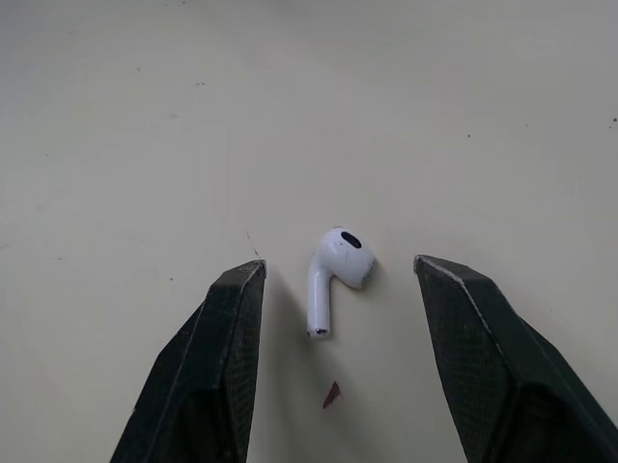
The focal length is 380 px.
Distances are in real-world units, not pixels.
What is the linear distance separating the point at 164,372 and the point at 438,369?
6.3 centimetres

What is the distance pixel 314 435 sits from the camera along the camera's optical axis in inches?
4.00

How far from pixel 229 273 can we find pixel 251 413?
0.110 ft

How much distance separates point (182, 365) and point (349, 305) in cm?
6.4

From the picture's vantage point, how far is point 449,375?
8.0 centimetres

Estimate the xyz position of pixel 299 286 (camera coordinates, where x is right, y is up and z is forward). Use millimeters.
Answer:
(-4, -17, 121)

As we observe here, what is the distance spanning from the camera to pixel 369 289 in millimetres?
119

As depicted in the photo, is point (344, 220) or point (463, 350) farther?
point (344, 220)

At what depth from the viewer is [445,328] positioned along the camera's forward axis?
0.272 feet

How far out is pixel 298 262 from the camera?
0.125m

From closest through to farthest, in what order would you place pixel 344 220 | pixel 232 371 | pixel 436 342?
1. pixel 232 371
2. pixel 436 342
3. pixel 344 220

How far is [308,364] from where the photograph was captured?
11.0cm

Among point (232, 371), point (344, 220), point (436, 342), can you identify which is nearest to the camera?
point (232, 371)

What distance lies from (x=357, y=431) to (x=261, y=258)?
0.196ft

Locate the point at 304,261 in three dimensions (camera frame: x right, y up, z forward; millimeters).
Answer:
(-2, -9, 125)

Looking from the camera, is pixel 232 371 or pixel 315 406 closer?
pixel 232 371

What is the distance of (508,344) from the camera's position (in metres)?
0.062

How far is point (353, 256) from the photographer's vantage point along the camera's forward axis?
4.43 inches

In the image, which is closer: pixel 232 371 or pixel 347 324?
pixel 232 371

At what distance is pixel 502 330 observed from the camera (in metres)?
0.065

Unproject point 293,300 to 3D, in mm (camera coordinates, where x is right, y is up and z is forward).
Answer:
(-6, -21, 119)

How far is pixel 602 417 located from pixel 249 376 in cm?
6.4

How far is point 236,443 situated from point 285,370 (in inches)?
1.68
